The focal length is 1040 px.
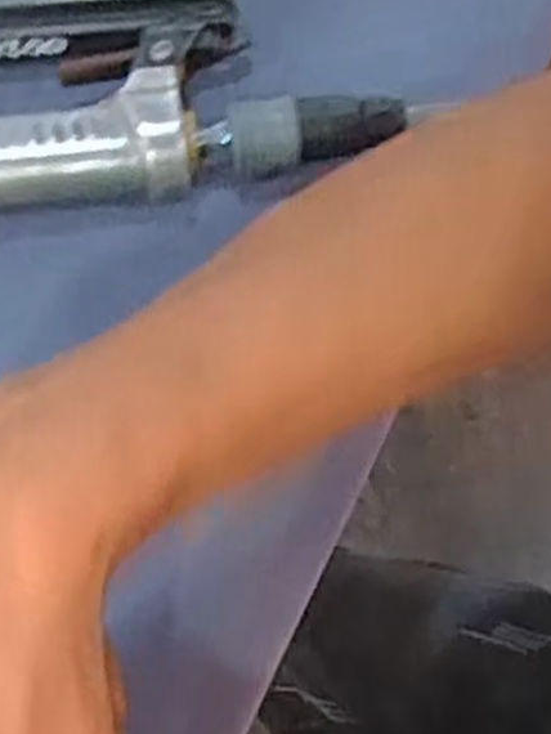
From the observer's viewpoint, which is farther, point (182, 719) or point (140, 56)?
point (140, 56)

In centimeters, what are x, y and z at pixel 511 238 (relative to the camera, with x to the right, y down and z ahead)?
(6.4, -3.4, 28.0)

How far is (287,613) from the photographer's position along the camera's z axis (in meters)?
0.36

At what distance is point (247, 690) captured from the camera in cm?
34.1

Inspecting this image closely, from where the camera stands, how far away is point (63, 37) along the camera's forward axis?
1.458ft

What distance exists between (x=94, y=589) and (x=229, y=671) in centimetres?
13.1

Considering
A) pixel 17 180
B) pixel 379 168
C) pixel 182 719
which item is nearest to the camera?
pixel 379 168

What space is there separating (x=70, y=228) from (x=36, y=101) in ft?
0.24

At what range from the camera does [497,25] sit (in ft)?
1.61

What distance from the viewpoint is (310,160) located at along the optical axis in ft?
1.37

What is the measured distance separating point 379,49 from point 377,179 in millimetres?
214

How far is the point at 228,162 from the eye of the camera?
1.370 ft

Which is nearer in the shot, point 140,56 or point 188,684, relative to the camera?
point 188,684

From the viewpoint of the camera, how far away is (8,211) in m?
0.41

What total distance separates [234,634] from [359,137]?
201 mm

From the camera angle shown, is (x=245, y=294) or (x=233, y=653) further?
(x=233, y=653)

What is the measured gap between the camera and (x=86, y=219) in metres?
0.41

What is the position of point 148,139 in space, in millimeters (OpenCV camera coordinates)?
(-48, -86, 403)

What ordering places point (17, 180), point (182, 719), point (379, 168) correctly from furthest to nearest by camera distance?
1. point (17, 180)
2. point (182, 719)
3. point (379, 168)

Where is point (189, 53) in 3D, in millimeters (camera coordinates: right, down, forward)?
(-35, -130, 442)

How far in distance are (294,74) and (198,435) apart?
26.9cm

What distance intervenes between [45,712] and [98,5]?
319 millimetres

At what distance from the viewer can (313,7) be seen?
1.555 feet
